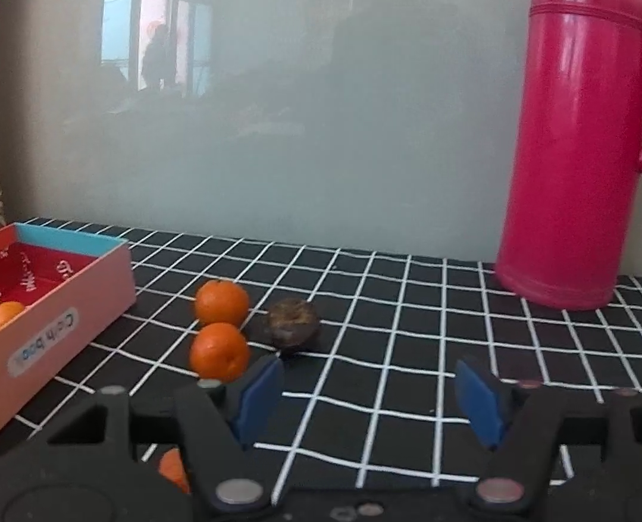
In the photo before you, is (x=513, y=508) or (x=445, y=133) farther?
(x=445, y=133)

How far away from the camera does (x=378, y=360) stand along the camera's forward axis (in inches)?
12.32

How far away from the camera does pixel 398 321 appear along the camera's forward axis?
36.2cm

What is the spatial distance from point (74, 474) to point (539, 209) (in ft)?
1.343

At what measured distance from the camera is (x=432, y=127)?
0.463 m

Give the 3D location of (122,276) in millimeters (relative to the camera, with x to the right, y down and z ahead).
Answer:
(-170, 13, 352)

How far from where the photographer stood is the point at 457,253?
19.87 inches

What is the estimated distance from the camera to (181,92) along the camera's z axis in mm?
517

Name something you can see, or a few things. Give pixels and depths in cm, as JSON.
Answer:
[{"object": "tall pink thermos", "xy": [590, 122], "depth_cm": 32.2}, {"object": "dark fruit", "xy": [290, 322], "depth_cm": 31.7}]

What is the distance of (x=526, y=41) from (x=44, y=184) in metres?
0.721

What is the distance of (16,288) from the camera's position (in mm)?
381

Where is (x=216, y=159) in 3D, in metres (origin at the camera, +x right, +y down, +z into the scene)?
(-0.132, -0.126, 0.536)

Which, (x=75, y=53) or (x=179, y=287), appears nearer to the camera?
(x=179, y=287)

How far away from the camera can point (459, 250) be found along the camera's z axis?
50.3 cm

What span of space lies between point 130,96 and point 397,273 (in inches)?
16.61

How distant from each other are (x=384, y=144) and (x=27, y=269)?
42.2cm

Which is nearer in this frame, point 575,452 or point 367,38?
point 575,452

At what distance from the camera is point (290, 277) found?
0.437 meters
